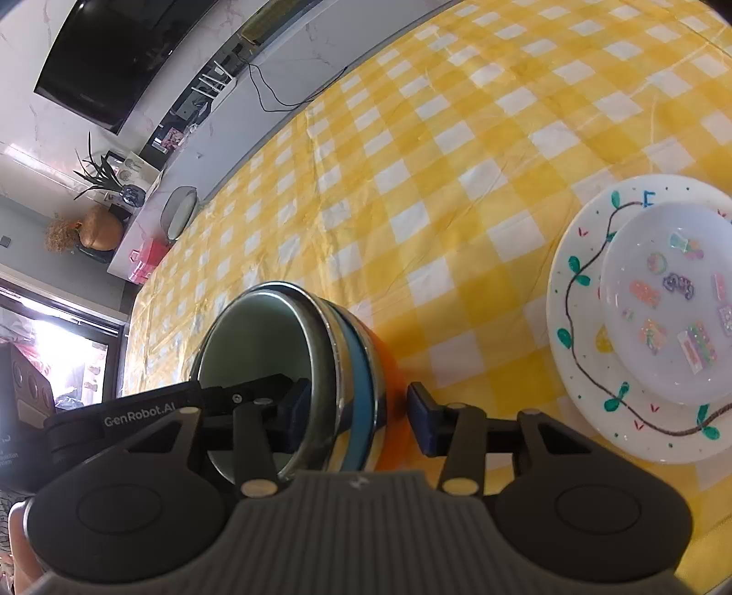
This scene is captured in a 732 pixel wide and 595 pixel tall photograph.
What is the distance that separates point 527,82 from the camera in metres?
0.217

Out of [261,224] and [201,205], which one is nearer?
[261,224]

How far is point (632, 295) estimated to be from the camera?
0.125m

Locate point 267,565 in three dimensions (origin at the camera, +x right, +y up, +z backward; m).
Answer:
(-0.013, -0.036, -0.037)

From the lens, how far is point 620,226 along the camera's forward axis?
0.138m

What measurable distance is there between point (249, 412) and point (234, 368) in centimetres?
9.3

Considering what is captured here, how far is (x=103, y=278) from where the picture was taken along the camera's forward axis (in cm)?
217.7

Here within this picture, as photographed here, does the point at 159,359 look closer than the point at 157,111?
Yes

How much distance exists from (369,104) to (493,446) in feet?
1.226

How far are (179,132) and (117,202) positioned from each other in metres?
0.730

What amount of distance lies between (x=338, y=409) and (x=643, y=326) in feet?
0.463

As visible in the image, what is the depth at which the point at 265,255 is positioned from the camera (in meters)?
0.360

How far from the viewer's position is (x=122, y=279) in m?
2.324

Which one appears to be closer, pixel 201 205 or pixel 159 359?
pixel 159 359

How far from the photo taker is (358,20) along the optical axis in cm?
111.1

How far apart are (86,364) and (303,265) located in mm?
2973

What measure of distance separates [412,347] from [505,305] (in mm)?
65

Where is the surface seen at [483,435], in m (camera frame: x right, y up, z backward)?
(0.031, -0.032, -0.078)

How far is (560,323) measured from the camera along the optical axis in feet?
0.478

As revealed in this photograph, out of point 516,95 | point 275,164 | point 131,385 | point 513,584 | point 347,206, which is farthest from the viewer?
point 131,385

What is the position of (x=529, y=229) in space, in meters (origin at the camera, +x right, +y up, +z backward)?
(0.103, 0.048, -0.188)

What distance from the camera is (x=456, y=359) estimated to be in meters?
0.194

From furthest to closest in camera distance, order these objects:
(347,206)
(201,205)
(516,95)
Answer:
(201,205)
(347,206)
(516,95)
